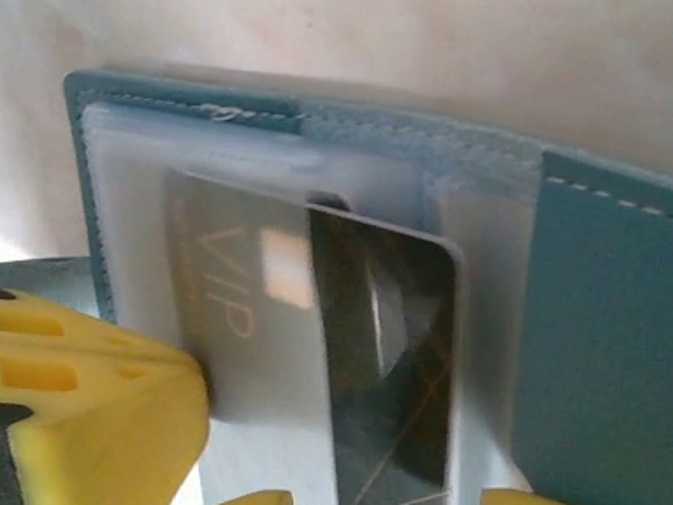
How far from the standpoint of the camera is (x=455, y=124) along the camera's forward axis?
88 millimetres

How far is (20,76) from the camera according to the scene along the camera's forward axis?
15.3 centimetres

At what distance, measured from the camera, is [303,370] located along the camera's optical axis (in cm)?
10.6

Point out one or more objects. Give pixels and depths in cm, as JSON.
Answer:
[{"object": "dark card", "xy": [383, 342], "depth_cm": 9.4}]

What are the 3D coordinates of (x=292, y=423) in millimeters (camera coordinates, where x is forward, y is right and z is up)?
(112, -7, -27)

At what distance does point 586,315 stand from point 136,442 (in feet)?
0.218

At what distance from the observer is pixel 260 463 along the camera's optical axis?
0.399ft

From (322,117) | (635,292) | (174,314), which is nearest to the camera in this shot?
(635,292)

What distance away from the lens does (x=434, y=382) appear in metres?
0.091

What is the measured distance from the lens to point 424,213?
90mm

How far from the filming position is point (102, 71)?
0.132 meters

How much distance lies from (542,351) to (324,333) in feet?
0.108

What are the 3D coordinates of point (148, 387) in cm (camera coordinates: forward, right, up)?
(10.6, -2.8, -2.0)

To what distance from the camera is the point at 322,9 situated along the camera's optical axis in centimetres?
9.8

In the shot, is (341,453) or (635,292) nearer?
(635,292)

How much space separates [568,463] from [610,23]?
0.051 meters

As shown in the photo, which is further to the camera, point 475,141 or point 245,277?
point 245,277
